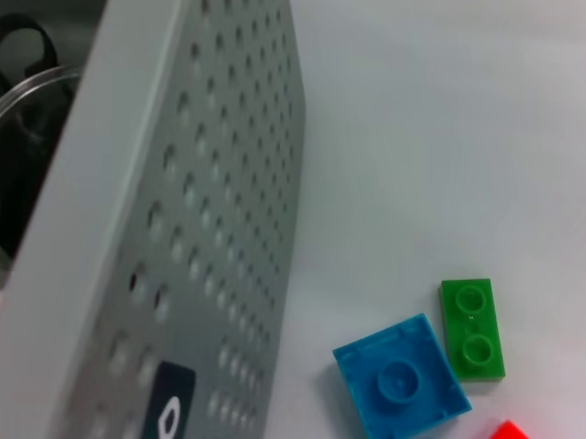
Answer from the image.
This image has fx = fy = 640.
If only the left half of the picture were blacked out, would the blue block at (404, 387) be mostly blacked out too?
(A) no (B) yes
(A)
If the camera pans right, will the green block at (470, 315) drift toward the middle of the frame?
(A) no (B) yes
(B)
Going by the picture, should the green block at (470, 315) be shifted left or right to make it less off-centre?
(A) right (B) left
(B)
